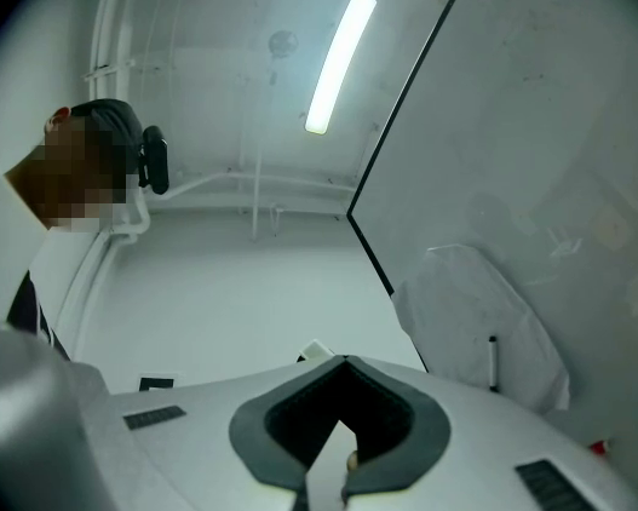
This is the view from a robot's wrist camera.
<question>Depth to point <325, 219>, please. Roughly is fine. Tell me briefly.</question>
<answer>Its depth is about 2.8 m.</answer>
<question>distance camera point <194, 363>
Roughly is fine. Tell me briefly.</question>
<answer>Its depth is about 1.3 m.</answer>
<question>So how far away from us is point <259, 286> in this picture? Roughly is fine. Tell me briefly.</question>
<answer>The camera is 1.9 m from point <259, 286>.</answer>
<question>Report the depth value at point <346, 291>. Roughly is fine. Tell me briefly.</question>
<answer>Somewhere near 2.1 m.</answer>
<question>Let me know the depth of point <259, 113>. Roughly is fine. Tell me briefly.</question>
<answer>Point <259, 113> sits about 1.7 m away.</answer>
